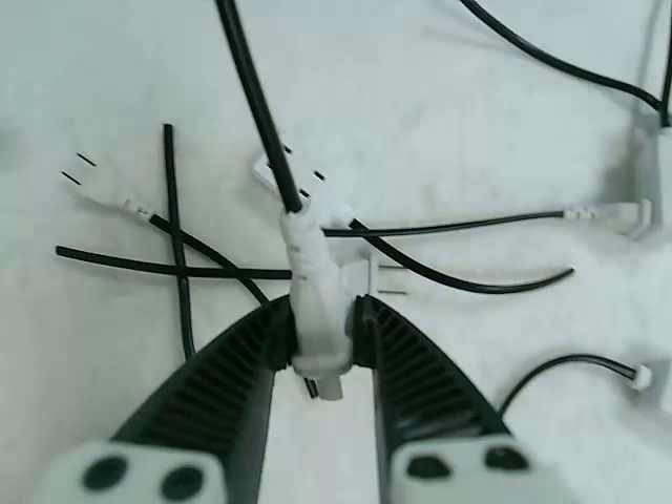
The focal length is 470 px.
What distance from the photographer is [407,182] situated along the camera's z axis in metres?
0.260

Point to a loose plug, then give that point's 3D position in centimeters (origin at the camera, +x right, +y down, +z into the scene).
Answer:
(357, 277), at (0.7, 1.3, 24.6)

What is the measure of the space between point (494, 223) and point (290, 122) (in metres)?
0.126

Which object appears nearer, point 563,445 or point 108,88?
point 563,445

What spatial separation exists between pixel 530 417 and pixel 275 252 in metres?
0.150

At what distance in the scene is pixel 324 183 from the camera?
25.9 cm

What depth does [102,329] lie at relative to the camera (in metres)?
0.239

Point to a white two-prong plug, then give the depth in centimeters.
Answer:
(313, 274), 12.0 centimeters

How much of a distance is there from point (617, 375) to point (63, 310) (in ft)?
0.916

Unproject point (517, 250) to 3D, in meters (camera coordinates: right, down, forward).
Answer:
(0.091, -0.001, 0.250)

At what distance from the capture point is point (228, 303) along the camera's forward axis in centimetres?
24.3

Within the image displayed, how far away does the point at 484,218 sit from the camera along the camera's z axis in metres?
0.255

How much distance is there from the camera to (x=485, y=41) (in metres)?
0.282

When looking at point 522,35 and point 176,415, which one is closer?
point 176,415

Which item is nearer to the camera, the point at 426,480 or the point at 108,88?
the point at 426,480

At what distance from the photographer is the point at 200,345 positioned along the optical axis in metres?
0.238

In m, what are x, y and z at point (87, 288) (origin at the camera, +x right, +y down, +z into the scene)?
(-0.132, 0.018, 0.245)

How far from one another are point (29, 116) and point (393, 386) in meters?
0.275

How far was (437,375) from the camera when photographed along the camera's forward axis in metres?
0.100
